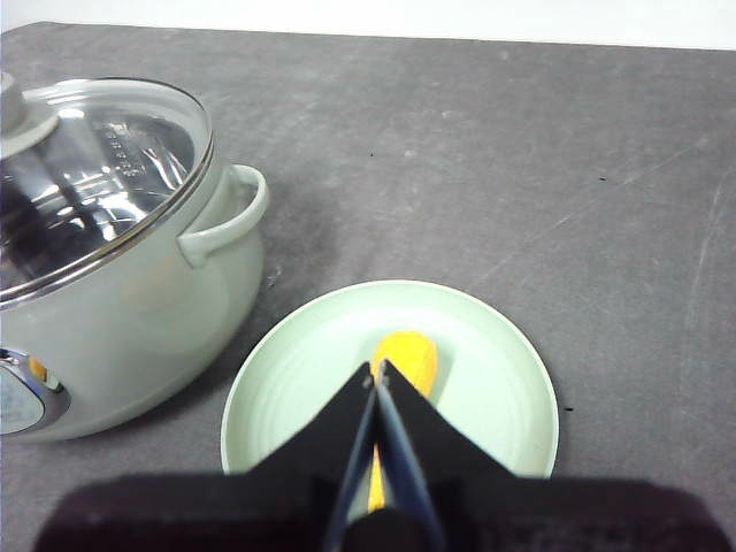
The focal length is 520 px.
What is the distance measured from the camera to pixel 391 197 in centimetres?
49.0

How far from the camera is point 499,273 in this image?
1.344 ft

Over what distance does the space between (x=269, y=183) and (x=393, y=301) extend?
0.223 m

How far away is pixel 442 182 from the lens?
497mm

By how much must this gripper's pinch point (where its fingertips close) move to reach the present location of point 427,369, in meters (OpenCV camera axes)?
(0.031, 0.032, 0.183)

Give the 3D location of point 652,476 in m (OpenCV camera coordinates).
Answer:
(0.154, 0.113, 0.292)

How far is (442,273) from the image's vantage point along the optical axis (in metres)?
0.417

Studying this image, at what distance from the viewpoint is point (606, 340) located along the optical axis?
1.167 ft

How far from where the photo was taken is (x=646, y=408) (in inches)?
12.59

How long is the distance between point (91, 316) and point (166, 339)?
48 mm

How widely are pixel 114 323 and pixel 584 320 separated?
0.302 meters

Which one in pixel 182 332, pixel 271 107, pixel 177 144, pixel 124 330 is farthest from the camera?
pixel 271 107

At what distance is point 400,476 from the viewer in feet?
0.305

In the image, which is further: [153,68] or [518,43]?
[153,68]

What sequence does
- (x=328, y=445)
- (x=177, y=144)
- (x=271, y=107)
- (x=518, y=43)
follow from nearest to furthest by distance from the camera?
(x=328, y=445), (x=177, y=144), (x=271, y=107), (x=518, y=43)

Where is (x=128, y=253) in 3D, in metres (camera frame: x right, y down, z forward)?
(-0.129, -0.011, 0.270)

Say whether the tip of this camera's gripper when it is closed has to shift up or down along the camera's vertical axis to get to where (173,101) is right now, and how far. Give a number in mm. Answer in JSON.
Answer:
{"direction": "up", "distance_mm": 153}

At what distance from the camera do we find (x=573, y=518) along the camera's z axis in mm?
52

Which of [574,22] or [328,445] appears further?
[574,22]

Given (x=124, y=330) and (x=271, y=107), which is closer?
(x=124, y=330)

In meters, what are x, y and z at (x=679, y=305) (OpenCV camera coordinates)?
(0.214, 0.022, 0.369)

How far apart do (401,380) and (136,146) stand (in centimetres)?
37.7

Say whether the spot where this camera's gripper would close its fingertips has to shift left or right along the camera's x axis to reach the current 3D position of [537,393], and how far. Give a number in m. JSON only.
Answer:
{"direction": "right", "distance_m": 0.097}

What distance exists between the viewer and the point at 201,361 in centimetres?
34.1

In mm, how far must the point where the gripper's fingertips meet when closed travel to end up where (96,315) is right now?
200

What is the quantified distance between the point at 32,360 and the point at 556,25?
26.18 inches

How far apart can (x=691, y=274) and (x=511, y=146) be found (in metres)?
0.213
